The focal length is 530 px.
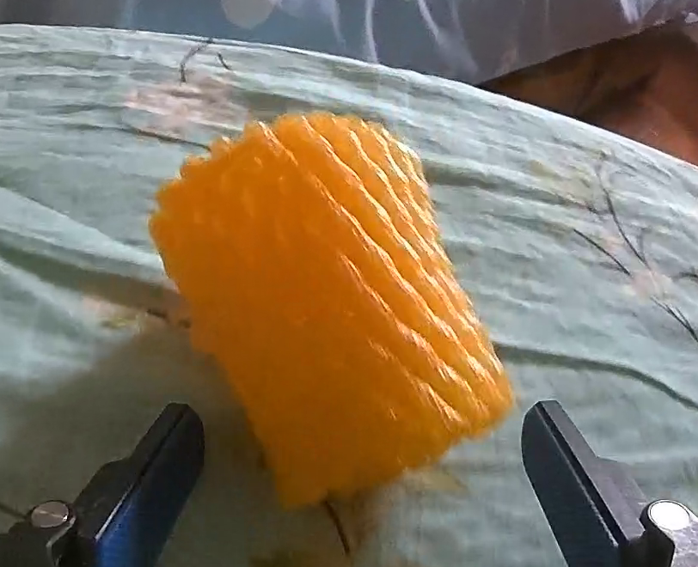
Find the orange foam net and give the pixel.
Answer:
[328,308]

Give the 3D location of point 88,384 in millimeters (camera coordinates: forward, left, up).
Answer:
(119, 64, -25)

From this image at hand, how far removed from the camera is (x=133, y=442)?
0.114 metres

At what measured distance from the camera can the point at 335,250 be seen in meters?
0.095

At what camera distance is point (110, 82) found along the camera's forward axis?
191 mm

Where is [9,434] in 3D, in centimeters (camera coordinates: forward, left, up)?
(10.6, 8.2, -3.7)

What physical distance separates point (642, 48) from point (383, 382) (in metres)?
1.372

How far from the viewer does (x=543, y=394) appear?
14.3 centimetres

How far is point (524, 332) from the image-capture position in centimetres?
15.5

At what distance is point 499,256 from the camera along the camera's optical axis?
17.2 centimetres

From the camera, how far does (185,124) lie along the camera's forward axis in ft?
0.601

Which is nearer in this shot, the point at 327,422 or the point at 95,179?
the point at 327,422

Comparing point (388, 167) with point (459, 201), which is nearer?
point (388, 167)

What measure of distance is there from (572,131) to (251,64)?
0.495 feet

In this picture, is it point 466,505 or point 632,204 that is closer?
point 466,505

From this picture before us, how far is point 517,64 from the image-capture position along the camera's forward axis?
1.955 feet

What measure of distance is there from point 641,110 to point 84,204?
163.6cm

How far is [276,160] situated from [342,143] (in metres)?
0.014
